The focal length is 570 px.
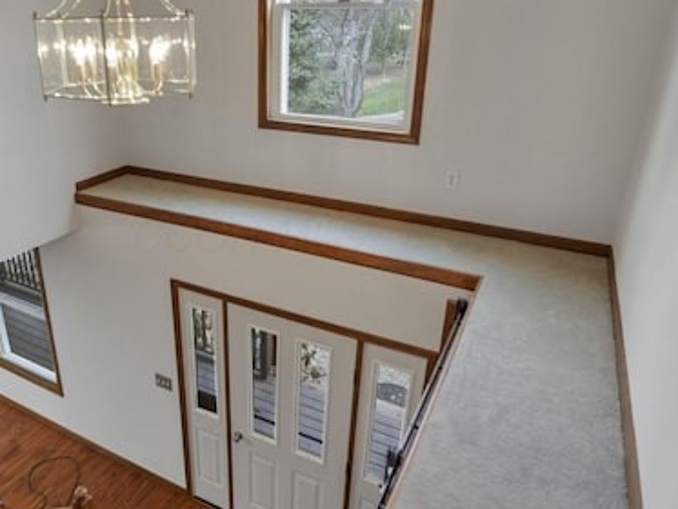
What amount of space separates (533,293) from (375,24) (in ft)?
5.78

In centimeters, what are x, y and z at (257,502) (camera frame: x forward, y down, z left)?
(432, 186, 63)

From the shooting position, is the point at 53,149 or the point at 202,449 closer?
the point at 53,149

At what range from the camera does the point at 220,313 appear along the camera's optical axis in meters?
3.80

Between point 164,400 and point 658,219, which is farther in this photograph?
point 164,400

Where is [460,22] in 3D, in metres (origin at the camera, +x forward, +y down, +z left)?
(3.20, -1.26, -0.64)

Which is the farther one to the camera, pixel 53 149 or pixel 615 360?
pixel 53 149

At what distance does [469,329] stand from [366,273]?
0.76m

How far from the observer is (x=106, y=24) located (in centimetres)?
204

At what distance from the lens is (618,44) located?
2.98 meters

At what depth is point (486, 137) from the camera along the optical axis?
3370 mm

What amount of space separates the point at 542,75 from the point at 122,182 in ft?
9.64

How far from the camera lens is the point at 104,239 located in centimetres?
399

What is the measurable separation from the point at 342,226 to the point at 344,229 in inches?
2.4

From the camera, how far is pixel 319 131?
3.69m

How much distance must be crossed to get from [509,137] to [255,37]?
167 centimetres

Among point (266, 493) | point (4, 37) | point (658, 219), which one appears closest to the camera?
point (658, 219)

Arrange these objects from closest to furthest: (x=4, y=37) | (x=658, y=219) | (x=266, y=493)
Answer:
(x=658, y=219), (x=4, y=37), (x=266, y=493)

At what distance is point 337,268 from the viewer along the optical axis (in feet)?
10.9

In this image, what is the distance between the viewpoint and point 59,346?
15.2 feet

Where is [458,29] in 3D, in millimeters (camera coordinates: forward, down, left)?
(3214, -1226, -633)

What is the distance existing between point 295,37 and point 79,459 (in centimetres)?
392

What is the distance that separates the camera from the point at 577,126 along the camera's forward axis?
3.18 meters
